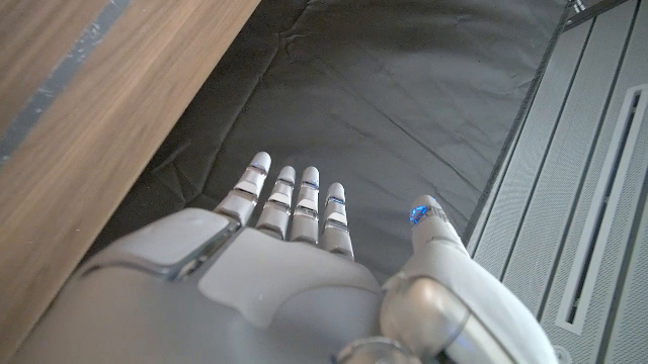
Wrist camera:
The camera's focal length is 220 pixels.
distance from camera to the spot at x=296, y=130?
21.6 inches.
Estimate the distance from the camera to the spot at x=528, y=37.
31.7 inches.
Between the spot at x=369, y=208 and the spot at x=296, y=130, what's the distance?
10.8 inches.
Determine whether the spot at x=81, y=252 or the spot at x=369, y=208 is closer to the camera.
The spot at x=81, y=252.
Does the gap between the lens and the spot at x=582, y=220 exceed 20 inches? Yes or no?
Yes.
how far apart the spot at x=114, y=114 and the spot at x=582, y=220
67.9 inches.
